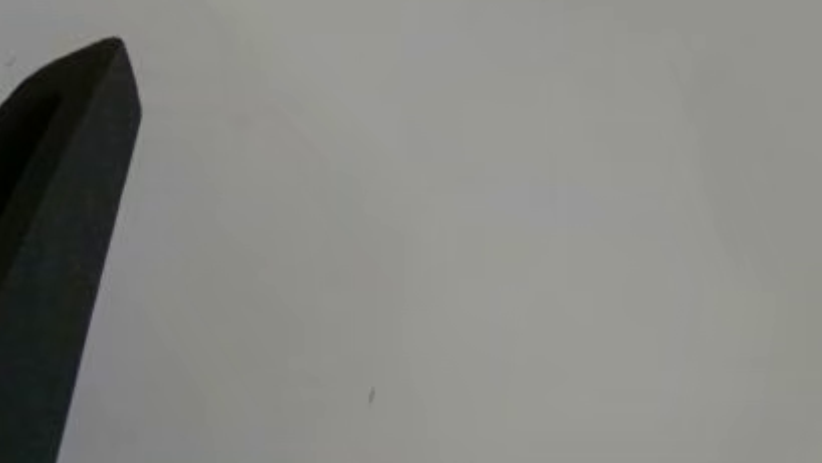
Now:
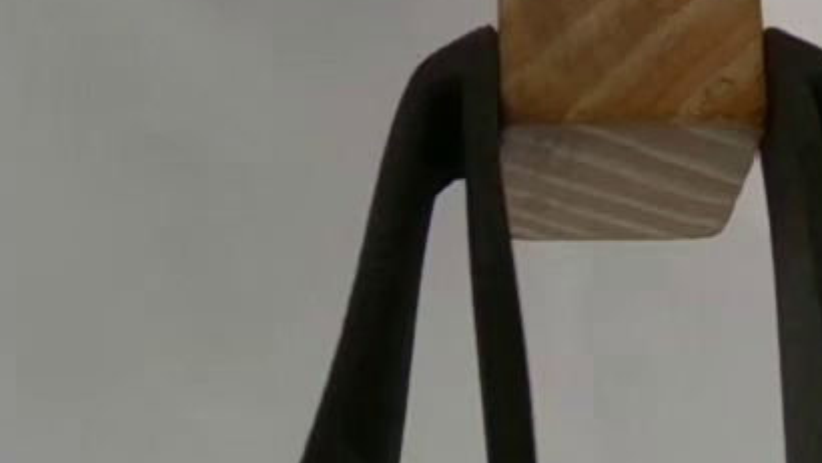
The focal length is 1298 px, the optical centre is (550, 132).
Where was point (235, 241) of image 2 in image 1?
[507, 70]
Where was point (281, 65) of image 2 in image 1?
out of view
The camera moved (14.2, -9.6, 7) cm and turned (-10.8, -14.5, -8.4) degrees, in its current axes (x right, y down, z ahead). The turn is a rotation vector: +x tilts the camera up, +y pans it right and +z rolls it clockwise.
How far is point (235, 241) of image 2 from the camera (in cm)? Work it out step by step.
In image 1: (507, 70)
Lens distortion: small
Corrected for the turn = (507, 70) rotated by (10.8, 14.5, 8.4) degrees = (872, -167)
Parallax in x = 872 − 235 = 637 px
Pixels from centre = 872 − 550 = 322 px
Depth = (focal length × move right − pixels from centre × move ahead) ÷ parallax = (1298 × 14.2 − 322 × 7) ÷ 637 = (18431.6 − 2254) ÷ 637 = 16177.6 ÷ 637 = 25.4 cm
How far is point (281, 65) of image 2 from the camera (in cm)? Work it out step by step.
In image 1: out of view, so can't triangulate
Estimated depth ≈ 24.3 cm
